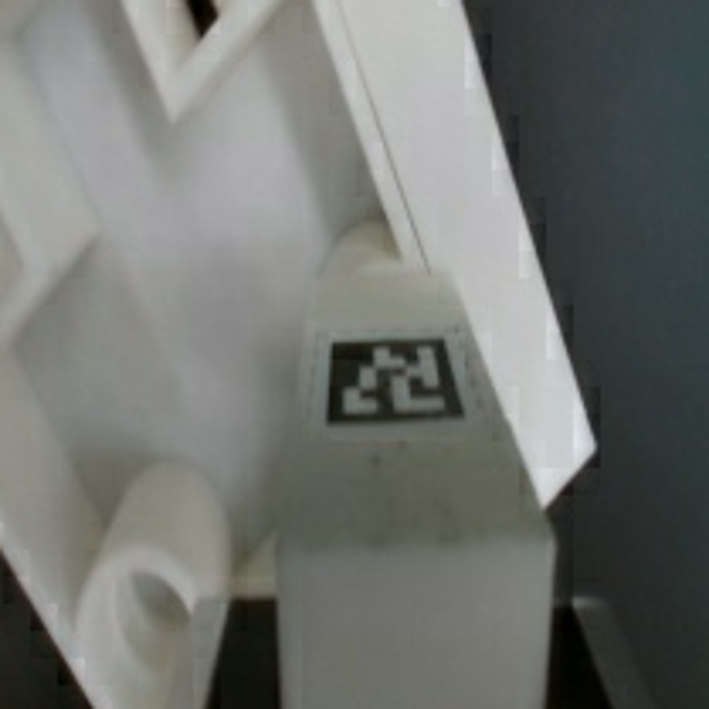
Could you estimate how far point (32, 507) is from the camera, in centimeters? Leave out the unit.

13.8

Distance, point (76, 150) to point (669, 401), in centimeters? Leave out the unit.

16.8

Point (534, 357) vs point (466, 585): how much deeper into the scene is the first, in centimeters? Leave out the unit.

5.8

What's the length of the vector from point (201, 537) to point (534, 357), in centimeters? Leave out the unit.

8.8

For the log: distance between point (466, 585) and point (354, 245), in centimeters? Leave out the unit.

8.1

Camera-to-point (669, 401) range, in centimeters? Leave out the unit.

15.6

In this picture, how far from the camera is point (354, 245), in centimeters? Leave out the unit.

13.6

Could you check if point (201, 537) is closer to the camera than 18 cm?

yes

